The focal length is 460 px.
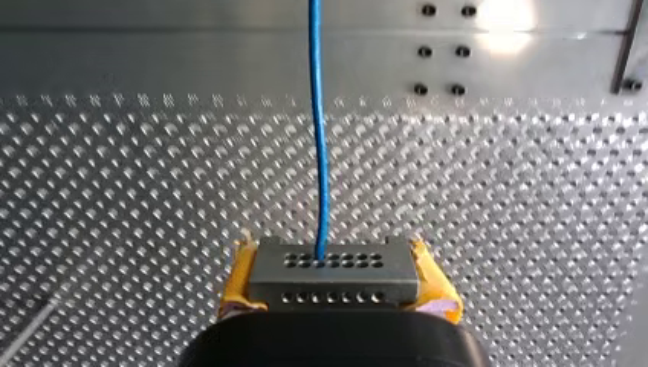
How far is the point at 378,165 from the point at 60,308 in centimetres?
34.5

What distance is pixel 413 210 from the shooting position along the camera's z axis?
0.42 metres

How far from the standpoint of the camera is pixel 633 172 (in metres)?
0.41

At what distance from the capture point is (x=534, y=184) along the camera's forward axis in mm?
411

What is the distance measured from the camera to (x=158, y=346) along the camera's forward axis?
482 mm

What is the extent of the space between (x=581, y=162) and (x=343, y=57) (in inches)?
8.97

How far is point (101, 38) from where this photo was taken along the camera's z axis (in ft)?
1.18

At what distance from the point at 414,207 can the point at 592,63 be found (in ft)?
0.60

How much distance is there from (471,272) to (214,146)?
270mm

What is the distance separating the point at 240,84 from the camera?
0.37 m

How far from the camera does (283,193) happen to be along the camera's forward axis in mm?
413

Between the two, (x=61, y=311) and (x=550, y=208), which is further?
(x=61, y=311)

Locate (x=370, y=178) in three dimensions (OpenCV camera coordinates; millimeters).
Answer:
(40, -16, 407)

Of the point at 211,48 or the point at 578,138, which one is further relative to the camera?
the point at 578,138

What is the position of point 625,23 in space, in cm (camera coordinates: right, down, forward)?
(23.3, -13.4, 35.7)

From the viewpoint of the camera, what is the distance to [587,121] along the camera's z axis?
1.276 feet

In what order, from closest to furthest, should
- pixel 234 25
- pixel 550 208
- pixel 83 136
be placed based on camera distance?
pixel 234 25, pixel 83 136, pixel 550 208
